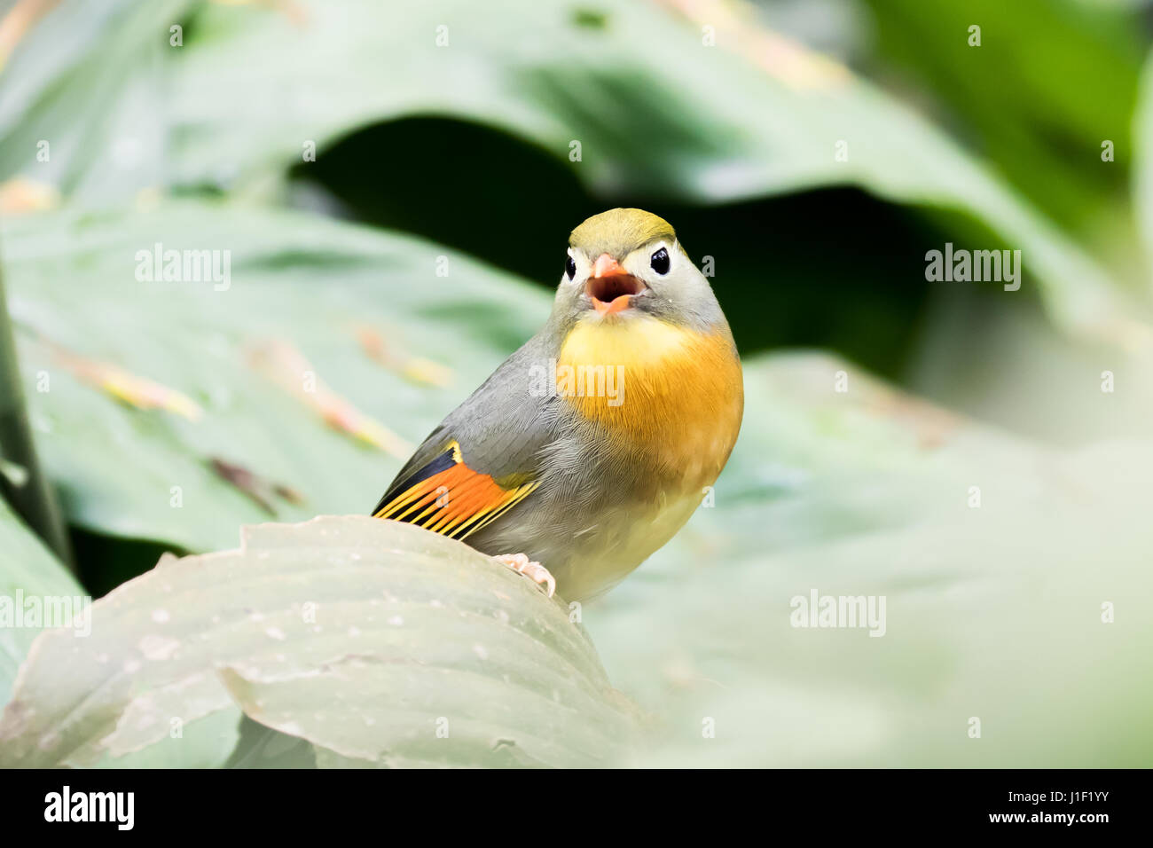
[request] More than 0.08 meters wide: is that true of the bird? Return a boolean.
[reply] false
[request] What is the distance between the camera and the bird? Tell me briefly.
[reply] Its depth is about 0.353 meters.
